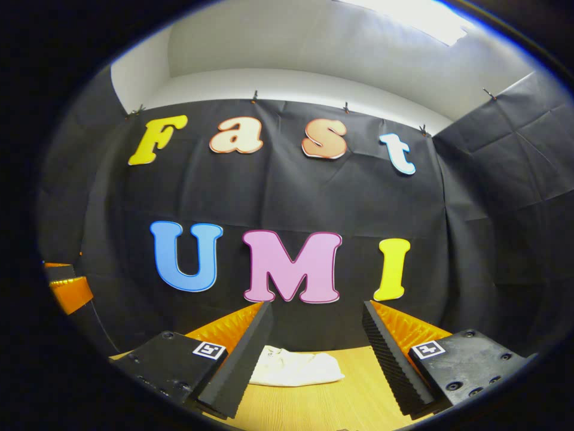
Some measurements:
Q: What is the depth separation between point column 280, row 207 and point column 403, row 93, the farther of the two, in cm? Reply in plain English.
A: It's 97.5 cm farther away.
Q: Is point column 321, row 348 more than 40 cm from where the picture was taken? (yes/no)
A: yes
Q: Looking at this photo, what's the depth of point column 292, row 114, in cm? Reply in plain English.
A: Maybe 89.8 cm.
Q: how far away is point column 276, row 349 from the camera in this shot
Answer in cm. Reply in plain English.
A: Approximately 62.9 cm.
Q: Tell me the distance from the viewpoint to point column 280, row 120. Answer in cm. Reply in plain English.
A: Somewhere near 88.1 cm.
